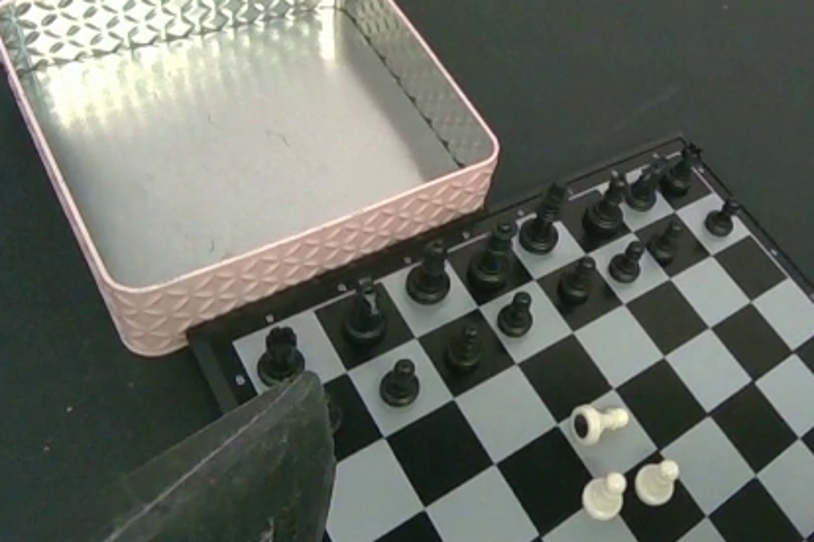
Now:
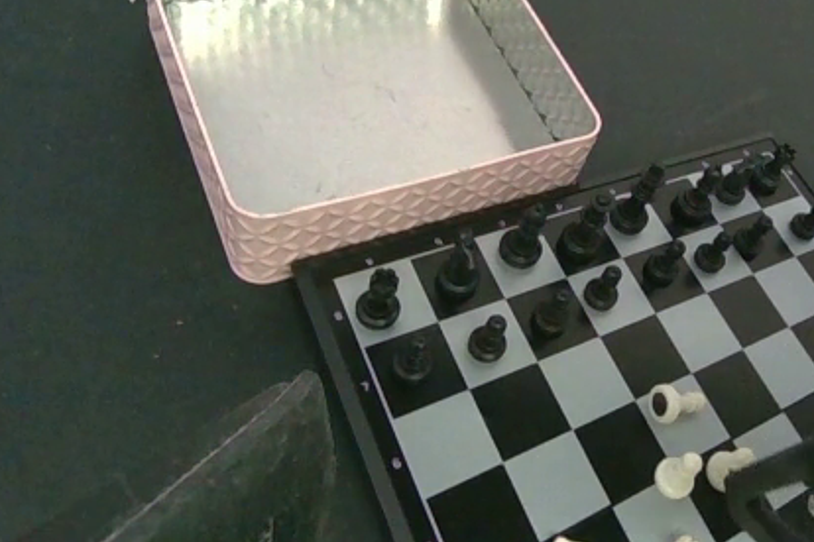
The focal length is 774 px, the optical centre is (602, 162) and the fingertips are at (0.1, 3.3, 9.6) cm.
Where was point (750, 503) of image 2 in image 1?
[680, 513]
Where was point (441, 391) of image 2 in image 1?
[355, 444]
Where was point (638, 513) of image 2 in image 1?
[568, 541]
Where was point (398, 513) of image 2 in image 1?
out of view
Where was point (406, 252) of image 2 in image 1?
[308, 303]
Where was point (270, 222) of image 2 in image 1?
[153, 295]
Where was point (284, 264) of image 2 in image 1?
[178, 333]
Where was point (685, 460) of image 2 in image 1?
[609, 480]
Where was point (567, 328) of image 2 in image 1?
[481, 360]
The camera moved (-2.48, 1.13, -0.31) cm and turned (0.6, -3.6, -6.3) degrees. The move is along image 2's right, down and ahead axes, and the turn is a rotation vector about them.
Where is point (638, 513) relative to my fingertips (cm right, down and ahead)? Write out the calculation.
Match in image 1: (568, 541)
Lens distortion: small
Corrected for the turn = (568, 541) rotated by (-0.6, 3.6, 6.3) degrees = (575, 547)
Disparity in x = 575 - 638 = -63 px
Pixels from centre = 575 - 602 = -27 px
Depth = (focal length * move right - pixels from centre * move ahead) / disparity = (774 * (-2.48) - (-27) * (-0.31)) / (-63) = (-1919.52 - 8.37) / (-63) = -1927.89 / (-63) = 30.6 cm
Right of the camera = (x - centre x) * depth / focal length = (638 - 602) * 30.6 / 774 = 1.4 cm
Down from the camera = (y - centre y) * depth / focal length = (513 - 162) * 30.6 / 774 = 13.9 cm
Offset = (right, down, depth) - fingertips = (1.4, 13.9, 30.6) - (0.1, 3.3, 9.6) = (1.3, 10.6, 21.0) cm
Is that point where the fingertips would close? no
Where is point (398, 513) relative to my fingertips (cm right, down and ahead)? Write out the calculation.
Match in image 1: out of view, so can't triangulate
Estimated depth ≈ 27.1 cm
Right of the camera = (x - centre x) * depth / focal length = (398 - 602) * 27.1 / 774 = -7.1 cm
Down from the camera = (y - centre y) * depth / focal length = (513 - 162) * 27.1 / 774 = 12.3 cm
Offset = (right, down, depth) - fingertips = (-7.1, 12.3, 27.1) - (0.1, 3.3, 9.6) = (-7.2, 9.0, 17.5) cm
Is that point where the fingertips would close? no
